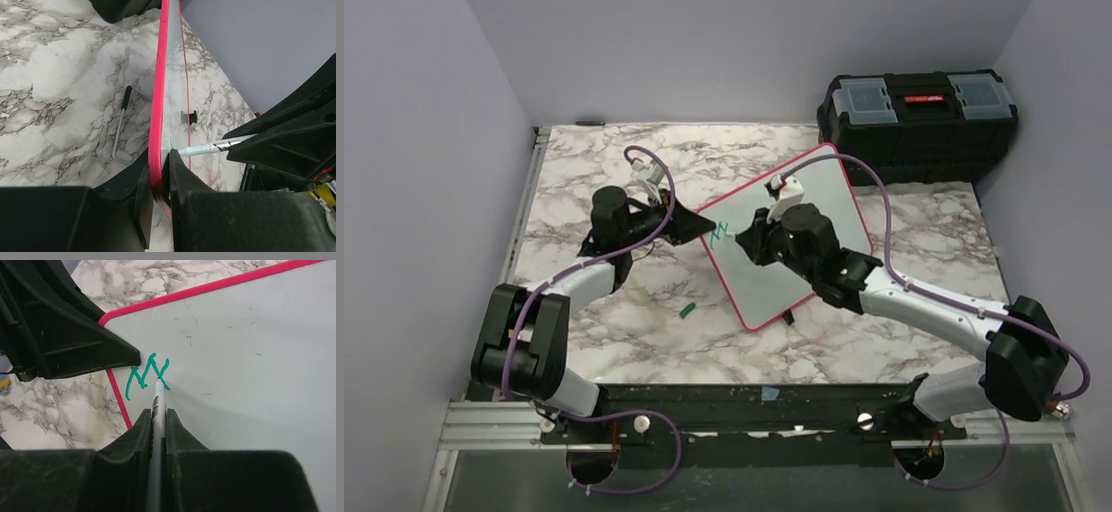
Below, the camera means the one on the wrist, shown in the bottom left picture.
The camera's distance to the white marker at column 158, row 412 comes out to 13.5 cm.
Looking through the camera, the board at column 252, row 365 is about 16.1 cm away.
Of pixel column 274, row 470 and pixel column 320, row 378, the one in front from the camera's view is pixel column 274, row 470.
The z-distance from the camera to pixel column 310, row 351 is 14.8 cm.
